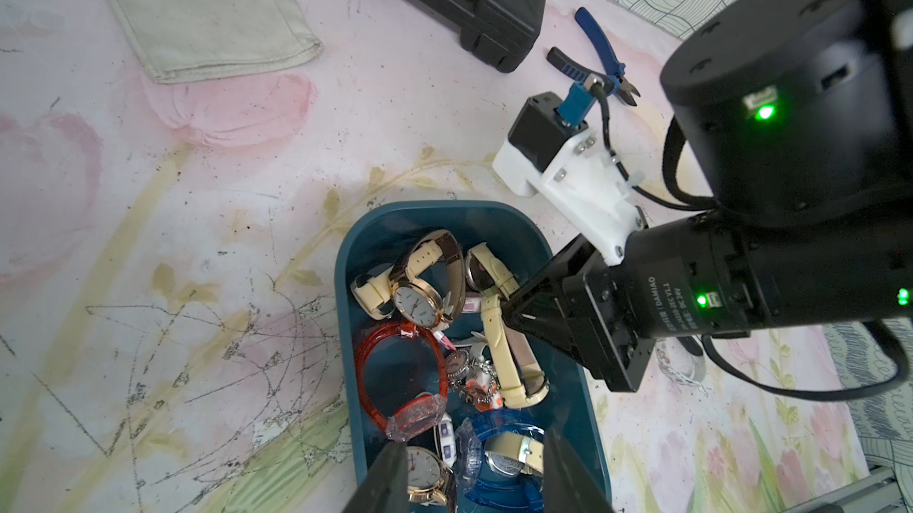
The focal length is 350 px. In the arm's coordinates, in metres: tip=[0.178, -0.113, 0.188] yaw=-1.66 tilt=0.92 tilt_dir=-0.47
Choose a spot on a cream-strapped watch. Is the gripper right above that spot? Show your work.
Cream-strapped watch: pixel (492, 281)
Where the gripper would land: (369, 427)
Error right in the image ≈ 0.085 m
Error up in the image ≈ 0.102 m
Image right, in the arm's axes = (cos(yaw), sin(yaw)) = (cos(-1.66), sin(-1.66)) = (-0.089, -0.996)
Image up, in the arm's axes = (-sin(yaw), cos(yaw)) = (0.996, -0.089)
Move = error right × image right + error up × image up = 0.085 × (-0.089, -0.996) + 0.102 × (0.996, -0.089) = (0.094, -0.094) m
New position = tip + move = (0.178, -0.113) + (0.094, -0.094) = (0.272, -0.207) m
Length of the move = √(0.094² + (-0.094)²) = 0.133 m
Lined up (within 0.02 m)? 0.133 ≥ 0.02, so no
